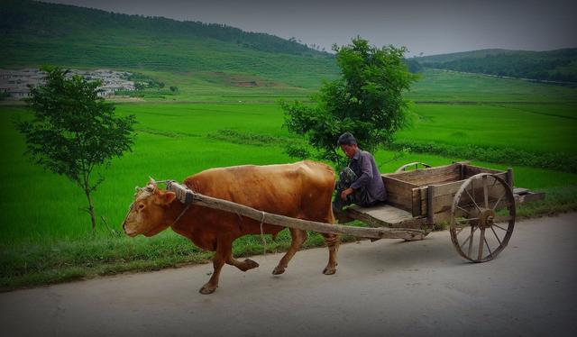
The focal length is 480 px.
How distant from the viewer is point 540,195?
6207 mm

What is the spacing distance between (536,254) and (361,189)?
2288 mm

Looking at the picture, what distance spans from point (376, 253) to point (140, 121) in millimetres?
20962

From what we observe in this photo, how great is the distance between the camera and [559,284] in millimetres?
4848

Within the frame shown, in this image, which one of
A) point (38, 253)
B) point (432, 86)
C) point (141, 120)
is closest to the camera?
point (38, 253)

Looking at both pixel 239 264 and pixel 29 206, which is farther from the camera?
pixel 29 206

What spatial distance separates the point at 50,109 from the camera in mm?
7215

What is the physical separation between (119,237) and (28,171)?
721 centimetres

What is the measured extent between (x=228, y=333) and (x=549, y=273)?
11.6 feet

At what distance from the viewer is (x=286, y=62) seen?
245 ft

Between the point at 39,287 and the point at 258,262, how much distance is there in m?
2.29

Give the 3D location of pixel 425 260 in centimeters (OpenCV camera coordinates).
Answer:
(163, 109, 567)

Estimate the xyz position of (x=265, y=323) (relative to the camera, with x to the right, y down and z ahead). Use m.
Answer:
(-0.19, 1.30, 4.04)

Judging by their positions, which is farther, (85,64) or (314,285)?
(85,64)

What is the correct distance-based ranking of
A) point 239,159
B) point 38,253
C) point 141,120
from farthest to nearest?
point 141,120 → point 239,159 → point 38,253

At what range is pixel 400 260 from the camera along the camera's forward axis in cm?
569

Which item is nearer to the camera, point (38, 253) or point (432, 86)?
point (38, 253)

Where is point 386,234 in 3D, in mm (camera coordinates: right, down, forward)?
(1032, 699, 5047)

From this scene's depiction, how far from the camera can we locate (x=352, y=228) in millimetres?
4906

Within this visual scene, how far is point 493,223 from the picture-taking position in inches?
228

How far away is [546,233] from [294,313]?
4.33m

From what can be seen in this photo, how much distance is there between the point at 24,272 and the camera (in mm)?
5125

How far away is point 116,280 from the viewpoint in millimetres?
4969
